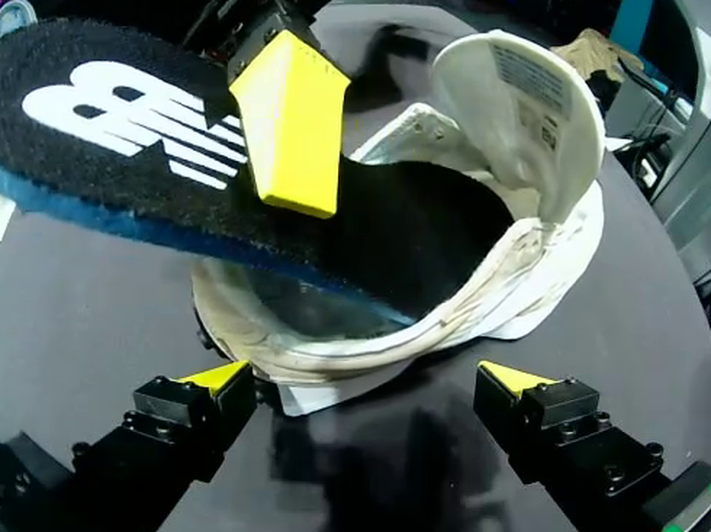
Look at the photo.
[request] Which of the two, the spot at (x=627, y=292) or the spot at (x=511, y=480), is further from the camera?
[reply] The spot at (x=627, y=292)
[request] Estimate depth: the spot at (x=227, y=306). Say it as you would aloud.
[reply] Ten centimetres
[request] closest to cam between the spot at (x=565, y=128) and the spot at (x=183, y=318)?
[reply] The spot at (x=565, y=128)
[request] what is distance of the spot at (x=441, y=89) to the camera
Say it as you would aloud.
[reply] Eleven centimetres
[request] How much distance lies between the spot at (x=200, y=370) and the spot at (x=441, y=89), point to point? Say it as you would aloud.
[reply] Twenty-one centimetres
[request] What's the range from the camera to the spot at (x=200, y=370)? Say it as you would aloud.
[reply] Eighteen centimetres
